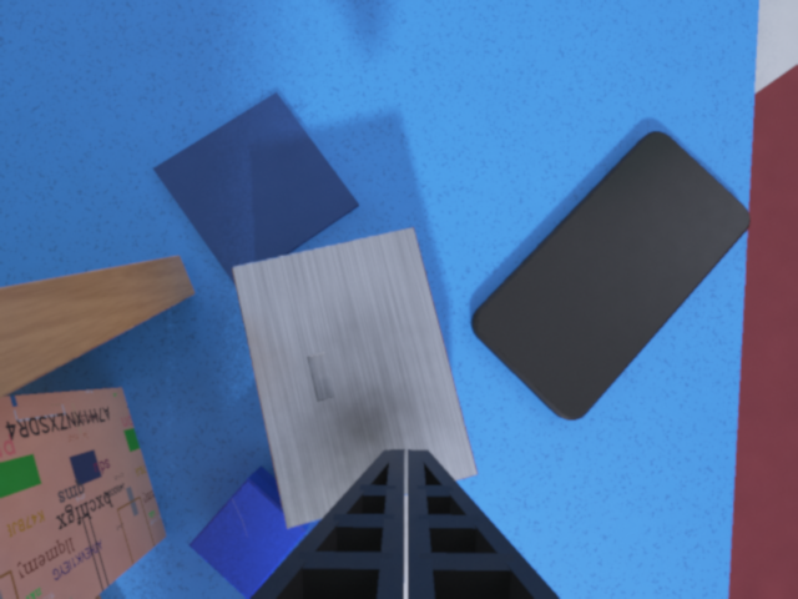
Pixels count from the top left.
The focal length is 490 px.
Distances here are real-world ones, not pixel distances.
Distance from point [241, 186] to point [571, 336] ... 181 millimetres
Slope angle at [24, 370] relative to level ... 90°
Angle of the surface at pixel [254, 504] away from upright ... 90°
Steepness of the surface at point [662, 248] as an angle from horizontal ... 0°
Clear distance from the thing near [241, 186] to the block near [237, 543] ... 85 millimetres
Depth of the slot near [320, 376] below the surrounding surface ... 5 millimetres
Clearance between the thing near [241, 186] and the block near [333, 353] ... 5 millimetres
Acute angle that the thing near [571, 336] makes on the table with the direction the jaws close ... 46°
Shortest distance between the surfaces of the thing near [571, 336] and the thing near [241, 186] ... 80 millimetres
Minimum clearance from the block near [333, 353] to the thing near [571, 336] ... 24 millimetres
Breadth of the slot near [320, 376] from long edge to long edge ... 7 millimetres
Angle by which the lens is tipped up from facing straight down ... 9°
